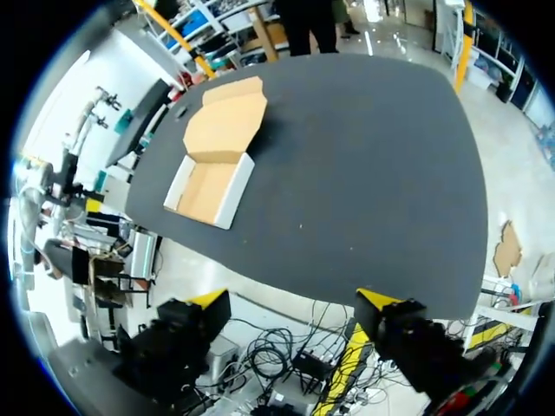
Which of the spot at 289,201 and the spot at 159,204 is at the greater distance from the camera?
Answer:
the spot at 159,204
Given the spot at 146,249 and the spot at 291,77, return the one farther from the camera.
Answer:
the spot at 146,249
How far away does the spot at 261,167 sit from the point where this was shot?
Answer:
34.0 centimeters
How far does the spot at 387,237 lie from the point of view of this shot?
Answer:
24.0 centimeters
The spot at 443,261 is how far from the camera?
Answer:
19.9 centimeters
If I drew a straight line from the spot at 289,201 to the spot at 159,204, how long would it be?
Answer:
41.7 centimeters
